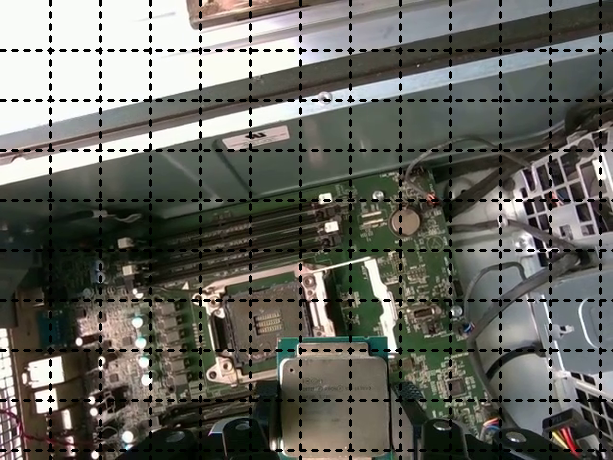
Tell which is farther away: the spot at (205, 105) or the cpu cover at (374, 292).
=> cpu cover at (374, 292)
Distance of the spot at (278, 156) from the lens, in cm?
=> 20.7
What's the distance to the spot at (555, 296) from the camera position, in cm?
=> 19.1
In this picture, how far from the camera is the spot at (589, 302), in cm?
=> 19.0
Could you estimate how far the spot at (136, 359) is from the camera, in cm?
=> 27.6
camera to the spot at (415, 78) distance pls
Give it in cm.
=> 13.6
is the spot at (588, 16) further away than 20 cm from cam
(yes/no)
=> no
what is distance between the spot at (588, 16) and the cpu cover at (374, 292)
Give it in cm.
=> 19.2
